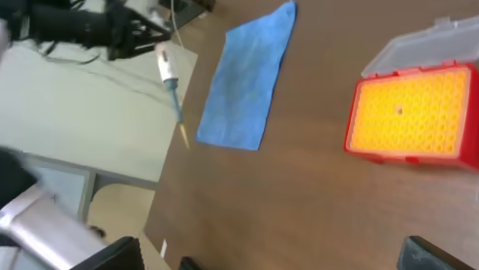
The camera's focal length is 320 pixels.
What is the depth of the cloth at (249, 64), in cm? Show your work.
True span ≈ 30.0 cm
Endpoints: (226, 146), (263, 17)
Span in the image = √((263 − 226)² + (146 − 17)²) = 134 px
Depth = focal length × true span ÷ span in the image = 320 × 30.0 ÷ 134 = 71.6 cm
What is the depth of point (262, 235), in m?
0.510
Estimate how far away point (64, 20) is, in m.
0.498
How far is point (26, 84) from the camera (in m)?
1.635
